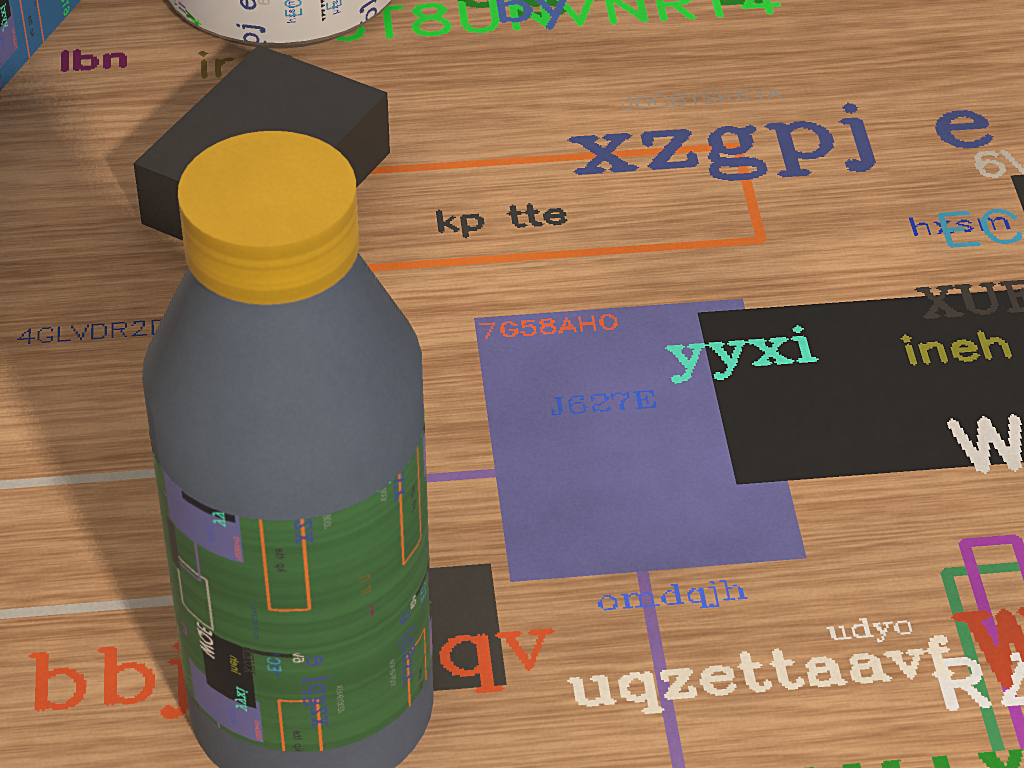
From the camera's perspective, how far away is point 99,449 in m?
0.585

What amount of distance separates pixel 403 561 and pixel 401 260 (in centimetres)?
15.9

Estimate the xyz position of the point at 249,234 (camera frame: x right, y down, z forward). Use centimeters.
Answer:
(-4.3, -2.5, 42.9)

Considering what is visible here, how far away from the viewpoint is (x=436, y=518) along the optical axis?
0.570 meters

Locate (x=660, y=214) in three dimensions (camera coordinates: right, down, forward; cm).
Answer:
(3.7, -4.2, 64.2)

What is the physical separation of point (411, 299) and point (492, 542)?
0.080 metres

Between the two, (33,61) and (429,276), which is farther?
(33,61)

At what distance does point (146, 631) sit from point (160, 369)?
0.351ft

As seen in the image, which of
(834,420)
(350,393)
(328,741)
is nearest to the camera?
(350,393)

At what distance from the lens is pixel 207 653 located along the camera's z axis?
0.495 meters

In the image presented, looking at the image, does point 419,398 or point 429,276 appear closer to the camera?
point 419,398

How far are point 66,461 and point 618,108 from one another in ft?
0.587

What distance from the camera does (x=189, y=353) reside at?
1.470ft

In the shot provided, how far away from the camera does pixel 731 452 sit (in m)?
0.584

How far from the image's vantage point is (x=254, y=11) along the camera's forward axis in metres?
0.676

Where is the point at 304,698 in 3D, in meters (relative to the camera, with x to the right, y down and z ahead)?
(-0.040, 0.060, 0.494)

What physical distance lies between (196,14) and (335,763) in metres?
0.251

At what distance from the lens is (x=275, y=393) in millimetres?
444

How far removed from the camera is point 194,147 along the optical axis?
0.629 metres

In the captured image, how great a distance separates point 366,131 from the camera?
0.642 metres

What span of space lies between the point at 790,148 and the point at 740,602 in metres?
0.153

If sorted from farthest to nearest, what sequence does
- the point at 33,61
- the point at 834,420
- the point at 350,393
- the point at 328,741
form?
the point at 33,61
the point at 834,420
the point at 328,741
the point at 350,393
